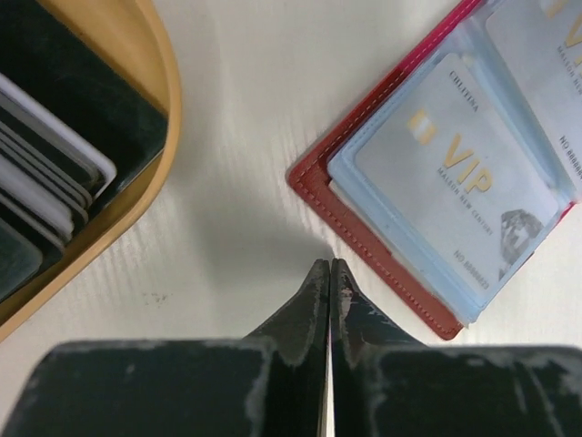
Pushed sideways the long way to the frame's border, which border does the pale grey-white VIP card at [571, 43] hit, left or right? Left
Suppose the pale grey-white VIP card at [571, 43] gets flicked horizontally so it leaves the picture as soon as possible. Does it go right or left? Right
